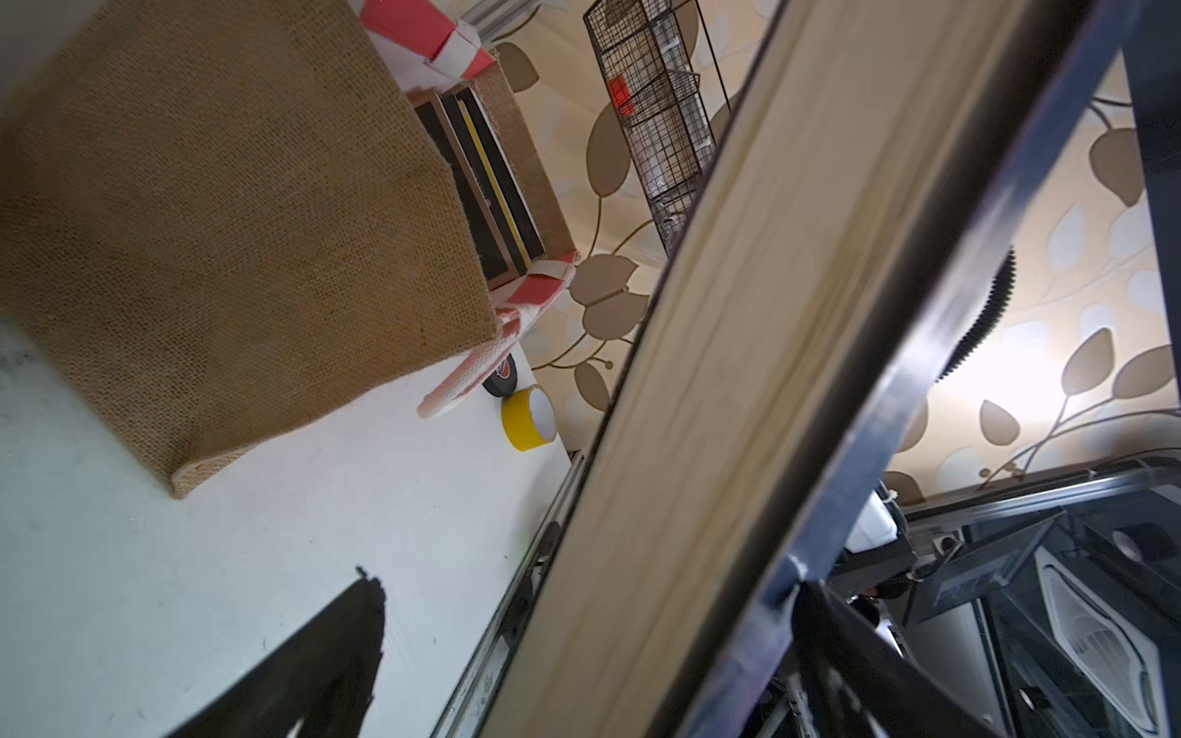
1. How about the yellow tape roll at <526, 411>, does it exceed 7.9 in across? Answer yes or no.
no
